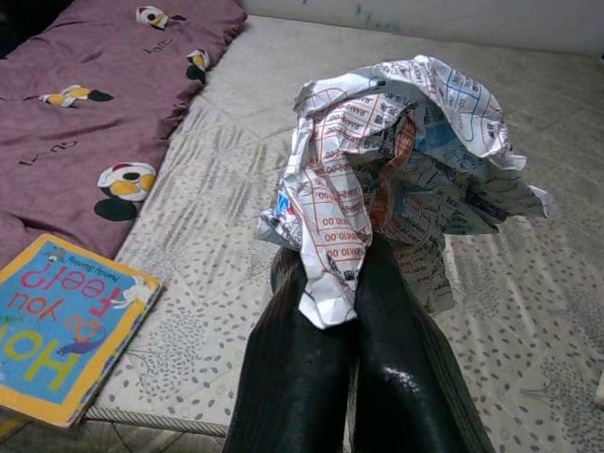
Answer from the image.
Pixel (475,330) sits 490 mm from the camera.
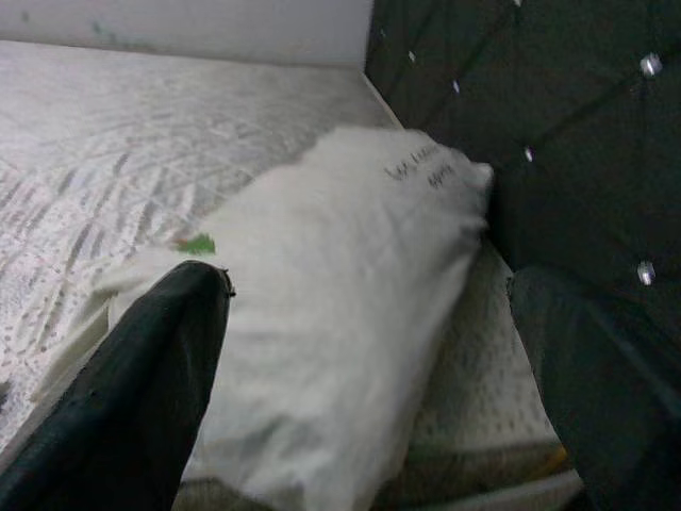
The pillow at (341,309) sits 389 mm from the camera.
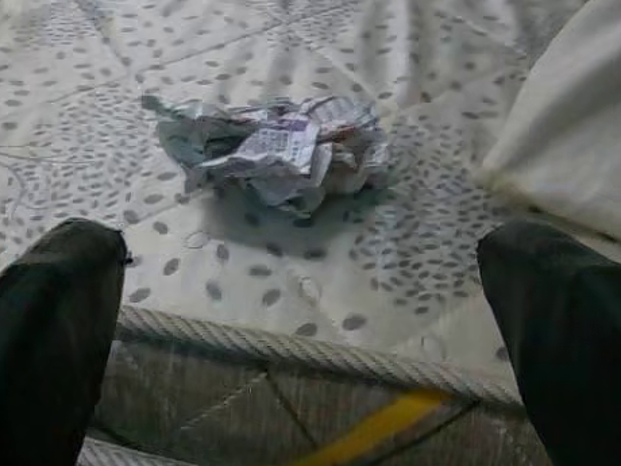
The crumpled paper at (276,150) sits 209 mm from the camera.
